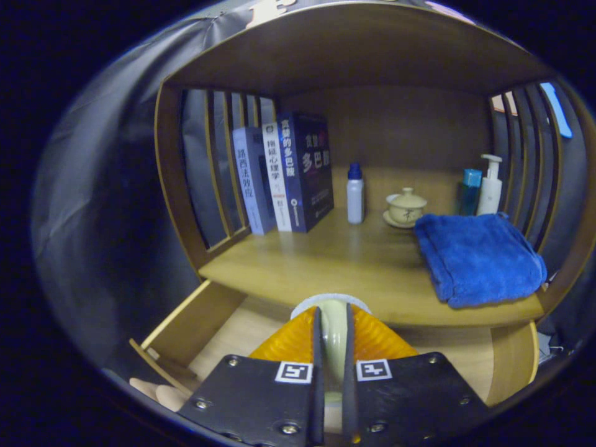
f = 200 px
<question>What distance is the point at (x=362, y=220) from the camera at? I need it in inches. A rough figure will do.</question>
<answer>16 inches.</answer>
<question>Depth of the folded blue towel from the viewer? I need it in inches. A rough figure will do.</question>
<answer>6 inches.</answer>
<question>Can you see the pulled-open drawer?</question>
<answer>Yes.</answer>
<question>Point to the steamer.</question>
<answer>Not in frame.</answer>
